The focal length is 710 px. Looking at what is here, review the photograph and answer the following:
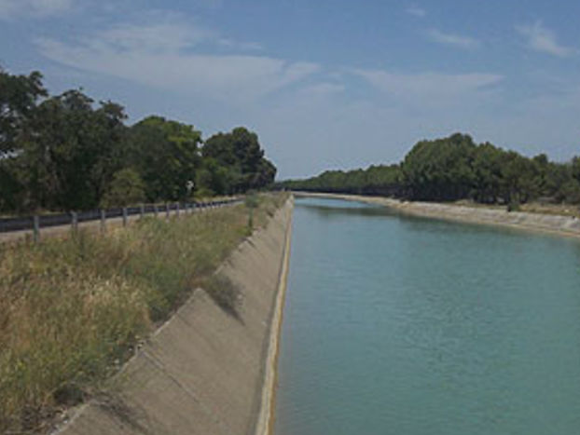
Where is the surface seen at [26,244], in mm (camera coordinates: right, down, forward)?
(-4681, 473, 13123)

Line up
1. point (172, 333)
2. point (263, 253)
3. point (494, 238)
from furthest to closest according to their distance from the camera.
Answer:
point (494, 238), point (263, 253), point (172, 333)

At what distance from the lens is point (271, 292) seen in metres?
25.5

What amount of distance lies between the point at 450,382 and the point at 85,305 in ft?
26.4

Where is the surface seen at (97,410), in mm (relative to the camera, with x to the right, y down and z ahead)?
(-1855, 1867, 7127)

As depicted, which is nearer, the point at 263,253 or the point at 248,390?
the point at 248,390

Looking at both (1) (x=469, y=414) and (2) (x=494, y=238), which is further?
(2) (x=494, y=238)

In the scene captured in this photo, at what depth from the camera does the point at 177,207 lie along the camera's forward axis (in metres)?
36.3

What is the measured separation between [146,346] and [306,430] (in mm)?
3668

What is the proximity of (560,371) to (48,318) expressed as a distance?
1120 cm

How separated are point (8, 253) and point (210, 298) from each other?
14.9ft

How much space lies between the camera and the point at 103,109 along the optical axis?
46.9 metres

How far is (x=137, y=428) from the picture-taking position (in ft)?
24.6

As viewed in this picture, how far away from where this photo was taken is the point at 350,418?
40.8 ft

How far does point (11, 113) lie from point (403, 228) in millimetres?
38355

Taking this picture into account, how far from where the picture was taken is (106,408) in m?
7.33

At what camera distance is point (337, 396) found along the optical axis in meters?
13.8

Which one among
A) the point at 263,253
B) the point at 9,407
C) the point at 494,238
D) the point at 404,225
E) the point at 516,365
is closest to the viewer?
the point at 9,407

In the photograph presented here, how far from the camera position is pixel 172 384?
30.7ft

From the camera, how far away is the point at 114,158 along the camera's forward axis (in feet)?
153

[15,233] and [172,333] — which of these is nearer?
[172,333]

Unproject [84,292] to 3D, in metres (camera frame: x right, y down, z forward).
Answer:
(-2.82, 1.02, 10.11)

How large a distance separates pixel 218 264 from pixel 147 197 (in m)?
36.3
